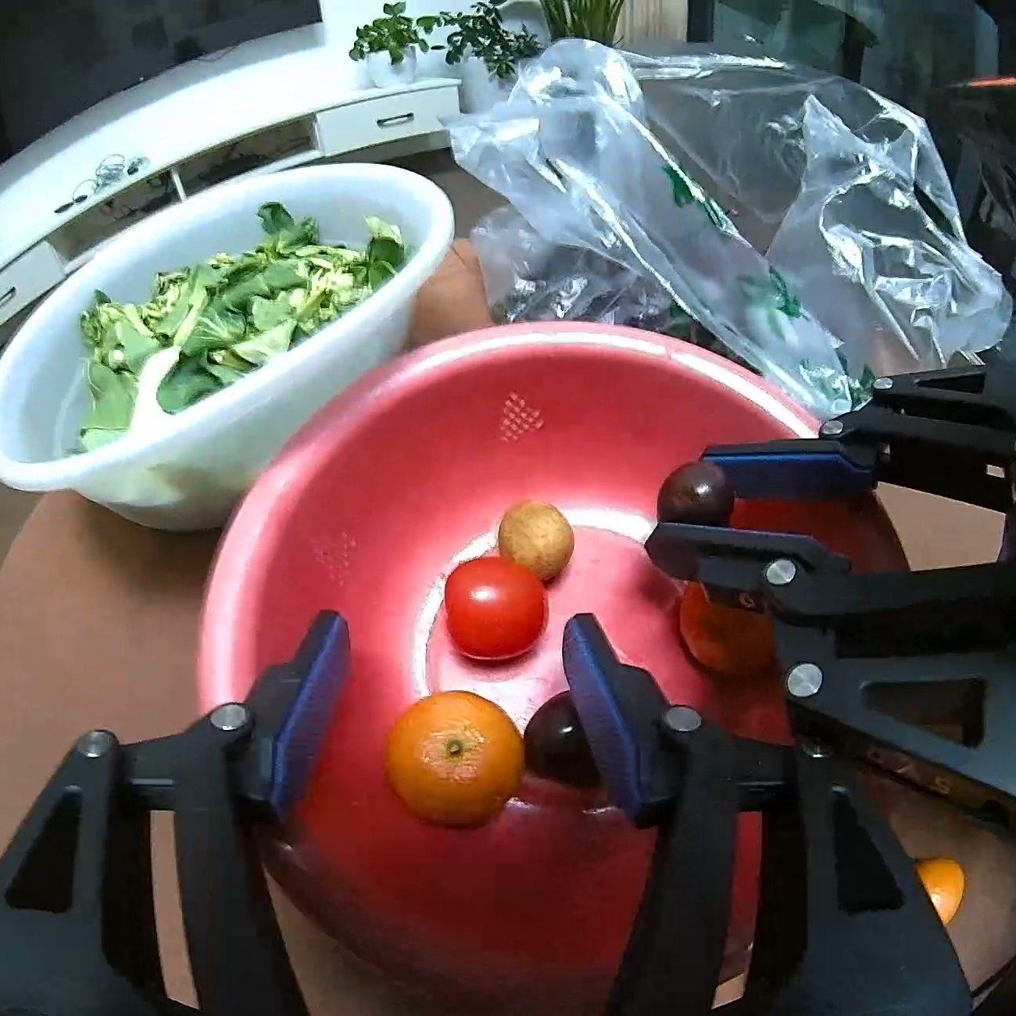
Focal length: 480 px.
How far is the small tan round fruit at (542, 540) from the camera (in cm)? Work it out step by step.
Actual size: about 2.6 cm
Endpoints: (502, 516), (570, 557)
Size in pixels = sqrt((570 - 502)^2 + (557 - 516)^2) = 79 px
Distance = focal length * actual size / size in pixels = 480 * 2.6 / 79 = 15.8 cm
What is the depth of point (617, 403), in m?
0.159
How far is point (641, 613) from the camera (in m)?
0.155
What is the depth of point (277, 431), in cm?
13.9
